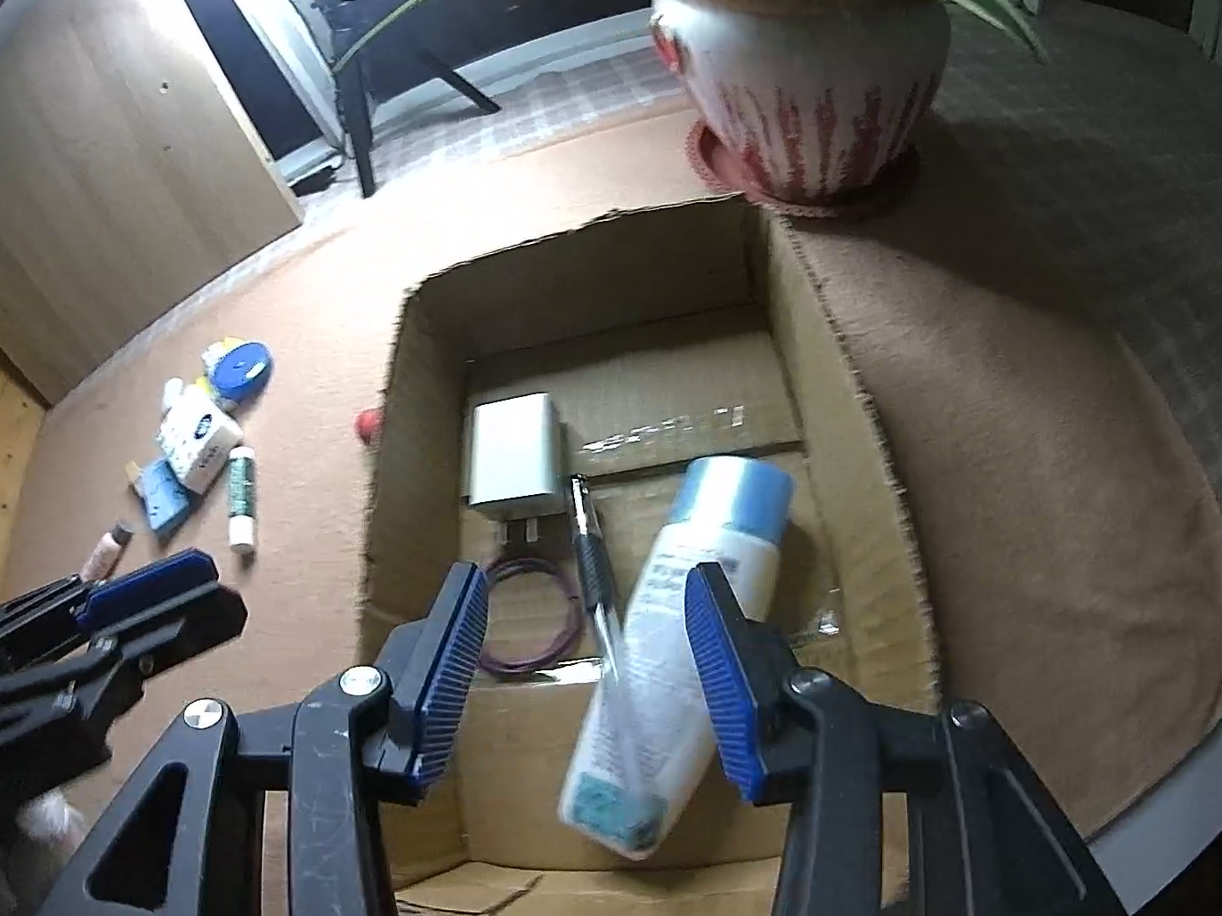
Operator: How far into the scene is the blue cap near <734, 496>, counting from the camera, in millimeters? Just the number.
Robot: 184
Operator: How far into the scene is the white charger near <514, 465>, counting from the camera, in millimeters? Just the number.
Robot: 217
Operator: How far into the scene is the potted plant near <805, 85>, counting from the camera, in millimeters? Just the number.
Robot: 189
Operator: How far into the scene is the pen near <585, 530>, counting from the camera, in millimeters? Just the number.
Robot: 212
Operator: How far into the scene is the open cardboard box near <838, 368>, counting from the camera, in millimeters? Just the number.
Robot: 168
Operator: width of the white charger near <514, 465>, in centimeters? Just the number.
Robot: 4.1
